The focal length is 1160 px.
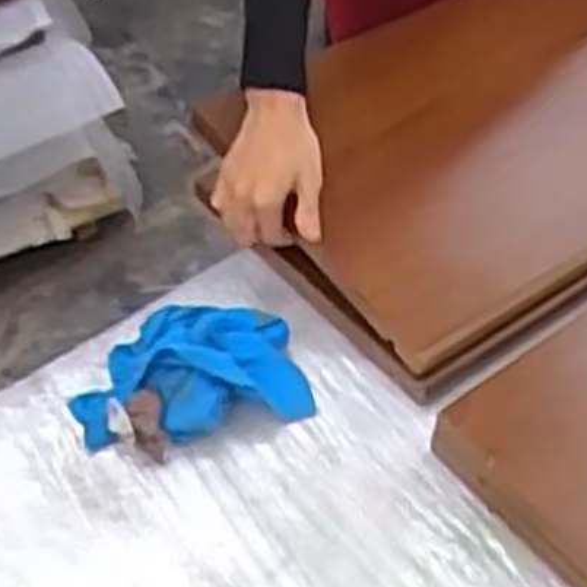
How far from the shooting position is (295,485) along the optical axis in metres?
0.91

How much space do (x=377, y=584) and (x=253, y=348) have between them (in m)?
0.23

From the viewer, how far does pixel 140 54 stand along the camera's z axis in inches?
109.19

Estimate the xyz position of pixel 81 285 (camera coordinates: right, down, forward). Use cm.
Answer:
(-38.2, -1.4, 214.9)

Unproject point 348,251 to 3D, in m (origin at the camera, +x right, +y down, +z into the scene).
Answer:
(0.047, -0.035, 0.980)

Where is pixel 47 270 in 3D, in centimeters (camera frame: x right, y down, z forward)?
(-43.5, -4.0, 211.9)

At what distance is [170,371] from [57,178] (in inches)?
47.12

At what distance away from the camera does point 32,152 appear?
2013mm

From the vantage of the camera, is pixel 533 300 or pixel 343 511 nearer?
pixel 343 511

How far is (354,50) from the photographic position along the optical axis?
111.2cm

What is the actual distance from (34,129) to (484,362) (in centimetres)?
124.8

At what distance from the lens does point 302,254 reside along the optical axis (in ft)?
3.30

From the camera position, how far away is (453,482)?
913 millimetres

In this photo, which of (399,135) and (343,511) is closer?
(343,511)

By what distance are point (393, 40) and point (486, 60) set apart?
0.332 feet

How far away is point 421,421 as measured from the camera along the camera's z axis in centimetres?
95.5

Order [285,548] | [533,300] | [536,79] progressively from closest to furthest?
1. [285,548]
2. [533,300]
3. [536,79]

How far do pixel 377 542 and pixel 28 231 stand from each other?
1330mm

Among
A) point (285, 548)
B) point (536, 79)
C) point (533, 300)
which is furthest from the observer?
point (536, 79)

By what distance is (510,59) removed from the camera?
1178 millimetres

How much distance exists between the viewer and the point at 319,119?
3.304ft

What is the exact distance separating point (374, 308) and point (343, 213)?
87mm
